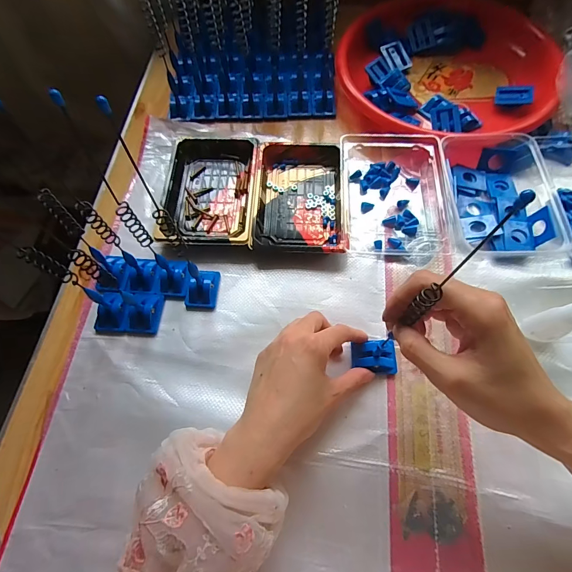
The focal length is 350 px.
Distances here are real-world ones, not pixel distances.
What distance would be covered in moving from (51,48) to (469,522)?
1001 mm

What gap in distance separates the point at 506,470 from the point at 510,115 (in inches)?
17.67

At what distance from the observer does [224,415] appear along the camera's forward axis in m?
0.327

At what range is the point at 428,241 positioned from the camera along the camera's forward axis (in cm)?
40.7

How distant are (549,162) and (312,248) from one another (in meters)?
0.328

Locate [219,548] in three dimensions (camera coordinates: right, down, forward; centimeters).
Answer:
(-4.3, 16.9, 21.5)

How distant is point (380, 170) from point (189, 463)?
39.3 centimetres

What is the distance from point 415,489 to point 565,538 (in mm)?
120

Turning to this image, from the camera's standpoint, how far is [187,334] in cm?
36.7

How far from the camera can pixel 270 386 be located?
0.280m

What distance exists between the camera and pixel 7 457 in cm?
31.2

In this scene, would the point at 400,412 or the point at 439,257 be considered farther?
the point at 439,257

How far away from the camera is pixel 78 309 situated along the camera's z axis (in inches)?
14.85

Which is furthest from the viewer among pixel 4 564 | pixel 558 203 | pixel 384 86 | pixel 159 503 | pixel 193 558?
pixel 384 86

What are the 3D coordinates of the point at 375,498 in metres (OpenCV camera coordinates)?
(0.078, 0.185, 0.296)

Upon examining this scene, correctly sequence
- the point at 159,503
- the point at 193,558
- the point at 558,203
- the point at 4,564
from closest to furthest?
the point at 193,558 < the point at 159,503 < the point at 4,564 < the point at 558,203

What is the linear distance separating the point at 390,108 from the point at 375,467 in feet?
1.505

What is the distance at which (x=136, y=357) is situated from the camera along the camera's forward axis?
0.353 m

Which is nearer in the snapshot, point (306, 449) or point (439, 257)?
point (306, 449)

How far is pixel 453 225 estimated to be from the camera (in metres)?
0.398

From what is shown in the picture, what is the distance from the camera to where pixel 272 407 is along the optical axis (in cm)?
26.8

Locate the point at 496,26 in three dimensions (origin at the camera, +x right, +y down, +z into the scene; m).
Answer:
(0.320, -0.395, 0.548)

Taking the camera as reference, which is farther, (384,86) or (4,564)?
(384,86)
